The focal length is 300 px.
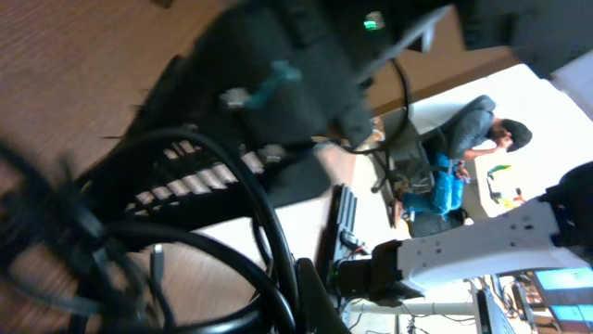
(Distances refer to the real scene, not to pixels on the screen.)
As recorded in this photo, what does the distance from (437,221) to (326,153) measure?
95.46 inches

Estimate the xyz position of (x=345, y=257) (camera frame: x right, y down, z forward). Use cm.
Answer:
(8.8, 16.5, 55.2)

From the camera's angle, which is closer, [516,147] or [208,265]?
[208,265]

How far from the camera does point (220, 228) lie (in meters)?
0.40

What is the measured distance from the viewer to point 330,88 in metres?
0.11

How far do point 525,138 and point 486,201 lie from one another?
85.4 cm

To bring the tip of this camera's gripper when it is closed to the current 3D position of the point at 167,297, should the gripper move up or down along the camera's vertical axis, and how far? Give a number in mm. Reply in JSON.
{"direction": "down", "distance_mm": 109}

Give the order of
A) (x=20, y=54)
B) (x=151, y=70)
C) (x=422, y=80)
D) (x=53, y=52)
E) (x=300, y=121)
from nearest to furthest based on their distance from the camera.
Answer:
(x=300, y=121), (x=20, y=54), (x=53, y=52), (x=151, y=70), (x=422, y=80)

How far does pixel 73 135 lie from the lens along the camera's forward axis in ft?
0.99

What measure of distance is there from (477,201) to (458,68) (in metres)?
2.42

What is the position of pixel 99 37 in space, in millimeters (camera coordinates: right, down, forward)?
(-232, -152, 349)

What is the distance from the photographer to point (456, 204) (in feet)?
8.42

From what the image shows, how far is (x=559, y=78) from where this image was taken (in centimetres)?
16.4

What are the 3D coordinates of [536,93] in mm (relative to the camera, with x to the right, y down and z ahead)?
(1701, -528, 2120)

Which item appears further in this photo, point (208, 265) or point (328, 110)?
point (208, 265)

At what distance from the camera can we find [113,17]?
1.214 ft

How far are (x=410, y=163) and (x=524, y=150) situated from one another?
2.966ft

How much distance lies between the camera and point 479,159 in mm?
2641

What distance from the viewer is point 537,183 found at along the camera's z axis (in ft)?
8.19

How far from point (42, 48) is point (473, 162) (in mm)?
2933

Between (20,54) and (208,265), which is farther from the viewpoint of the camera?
(208,265)

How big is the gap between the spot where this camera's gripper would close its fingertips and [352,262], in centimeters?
43.7

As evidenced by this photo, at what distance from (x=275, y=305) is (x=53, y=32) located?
1.293ft

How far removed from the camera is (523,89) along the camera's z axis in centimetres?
213.8

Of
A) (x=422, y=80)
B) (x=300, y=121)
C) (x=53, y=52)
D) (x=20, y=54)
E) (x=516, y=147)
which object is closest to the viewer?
(x=300, y=121)

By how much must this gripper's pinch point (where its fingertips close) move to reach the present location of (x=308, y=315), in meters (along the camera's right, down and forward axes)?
(0.003, -0.003, -0.034)

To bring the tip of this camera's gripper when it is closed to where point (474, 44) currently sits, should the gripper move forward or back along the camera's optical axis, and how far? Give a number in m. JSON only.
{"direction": "forward", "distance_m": 0.053}
